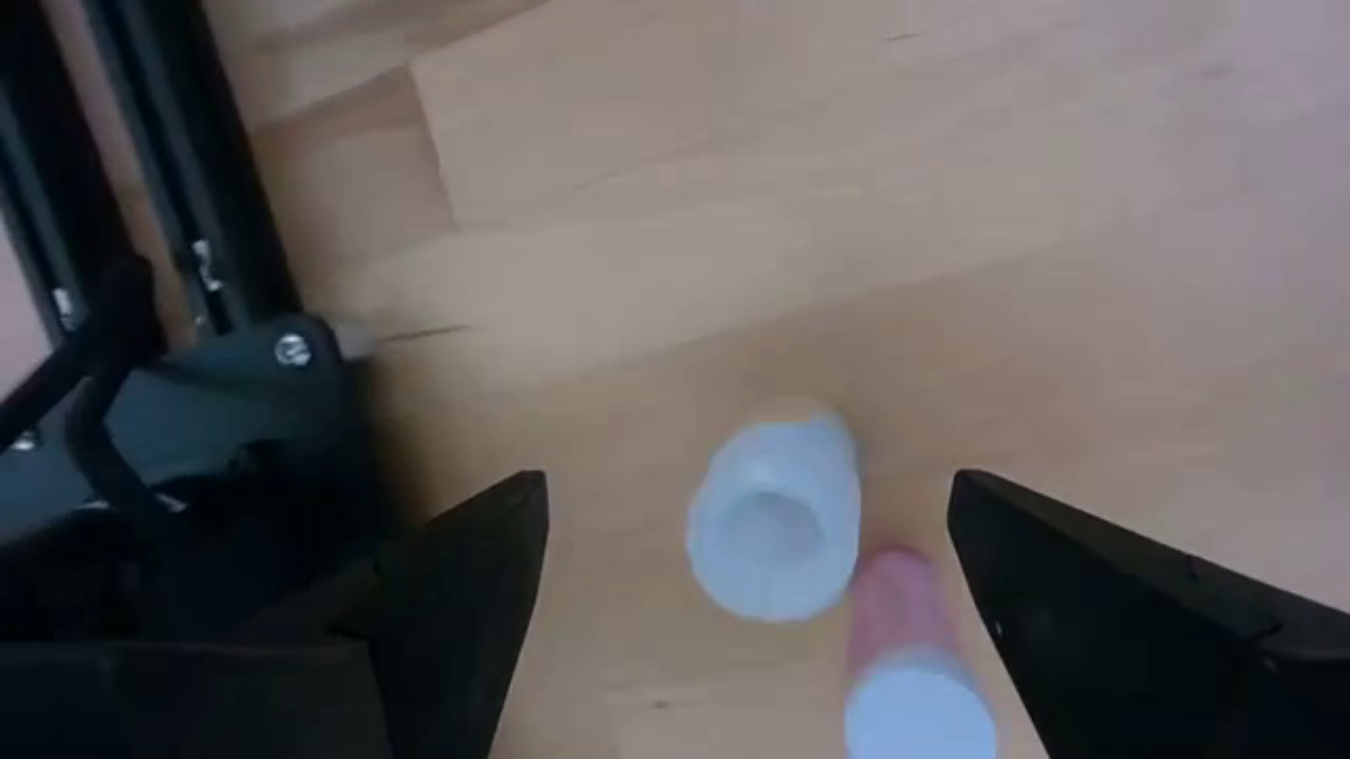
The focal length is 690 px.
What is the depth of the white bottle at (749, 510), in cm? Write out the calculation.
True size ≈ 3.2 cm
Endpoints: (690, 510), (859, 510)
Apparent size = 859 − 690 = 169 px
Distance from the camera = focal length × true size ÷ apparent size = 690 × 3.2 ÷ 169 = 13.1 cm
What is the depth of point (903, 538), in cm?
18.1
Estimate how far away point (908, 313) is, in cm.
17.1
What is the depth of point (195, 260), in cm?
19.8
